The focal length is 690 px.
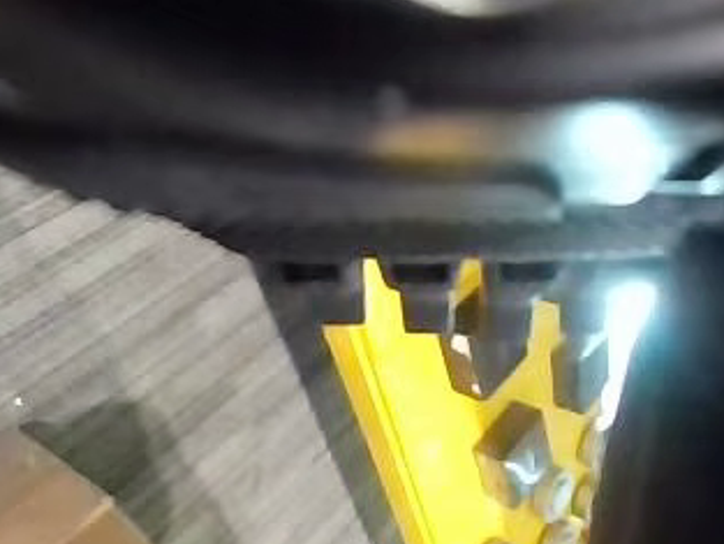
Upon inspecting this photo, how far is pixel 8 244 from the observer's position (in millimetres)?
745

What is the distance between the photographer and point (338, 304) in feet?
0.361

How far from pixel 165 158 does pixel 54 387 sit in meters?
0.818

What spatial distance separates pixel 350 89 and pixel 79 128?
20mm

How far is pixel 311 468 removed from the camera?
1.100 meters

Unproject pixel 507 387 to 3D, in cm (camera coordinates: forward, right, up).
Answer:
(100.4, 21.6, -17.3)

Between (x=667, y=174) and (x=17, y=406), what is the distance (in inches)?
32.73

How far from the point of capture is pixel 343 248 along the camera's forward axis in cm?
7.5

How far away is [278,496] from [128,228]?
47.1 cm

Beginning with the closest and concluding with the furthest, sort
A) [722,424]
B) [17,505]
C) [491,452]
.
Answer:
[722,424] < [17,505] < [491,452]

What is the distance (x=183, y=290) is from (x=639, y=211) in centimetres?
86.3

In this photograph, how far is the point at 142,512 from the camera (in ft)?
2.952

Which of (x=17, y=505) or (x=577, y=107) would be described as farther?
(x=17, y=505)

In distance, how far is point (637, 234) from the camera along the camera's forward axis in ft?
0.200

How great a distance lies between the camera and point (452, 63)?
0.153 ft

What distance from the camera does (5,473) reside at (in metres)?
0.699

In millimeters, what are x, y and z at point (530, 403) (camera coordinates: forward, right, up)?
(1045, 263, -207)

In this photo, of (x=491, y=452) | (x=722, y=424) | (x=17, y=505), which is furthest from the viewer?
(x=491, y=452)

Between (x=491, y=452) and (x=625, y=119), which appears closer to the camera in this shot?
(x=625, y=119)

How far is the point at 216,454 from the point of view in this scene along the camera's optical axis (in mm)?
963

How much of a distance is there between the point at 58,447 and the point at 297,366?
332 mm

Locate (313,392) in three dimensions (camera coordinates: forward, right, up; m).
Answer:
(1.066, -0.074, -0.186)

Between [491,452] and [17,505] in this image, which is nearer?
[17,505]
